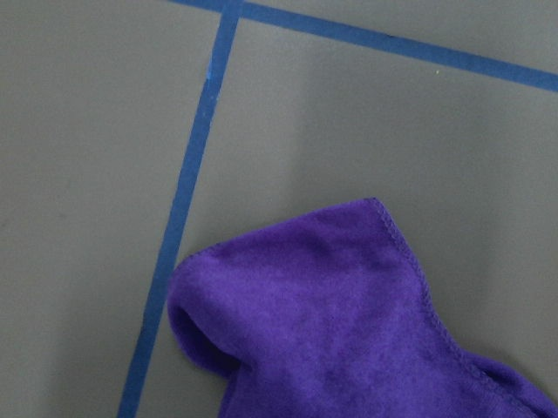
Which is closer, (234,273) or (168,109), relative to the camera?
(234,273)

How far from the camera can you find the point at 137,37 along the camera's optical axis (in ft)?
0.751

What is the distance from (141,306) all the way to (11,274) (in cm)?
7.5

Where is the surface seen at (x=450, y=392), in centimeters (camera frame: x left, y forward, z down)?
(-8.6, 20.3, 9.3)

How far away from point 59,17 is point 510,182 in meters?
0.272

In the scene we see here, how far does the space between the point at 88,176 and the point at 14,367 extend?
11.3 cm

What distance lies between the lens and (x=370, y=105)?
0.227 metres

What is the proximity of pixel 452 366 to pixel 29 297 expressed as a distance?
230mm

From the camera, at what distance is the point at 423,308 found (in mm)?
207

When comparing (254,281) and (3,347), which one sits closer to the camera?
(254,281)

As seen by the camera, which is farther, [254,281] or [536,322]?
[536,322]

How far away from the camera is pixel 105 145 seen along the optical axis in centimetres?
22.6

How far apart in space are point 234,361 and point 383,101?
0.163 m

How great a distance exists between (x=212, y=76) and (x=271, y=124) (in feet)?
0.142

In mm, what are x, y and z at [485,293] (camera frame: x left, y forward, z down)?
(-113, 223, 48)

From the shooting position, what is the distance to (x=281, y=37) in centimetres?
22.9

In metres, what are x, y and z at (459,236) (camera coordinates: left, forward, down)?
(-0.100, 0.224, 0.016)

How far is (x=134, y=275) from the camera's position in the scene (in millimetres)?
223

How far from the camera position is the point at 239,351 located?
18.3cm

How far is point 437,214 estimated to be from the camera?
0.224 metres

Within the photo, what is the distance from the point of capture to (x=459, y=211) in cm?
22.4
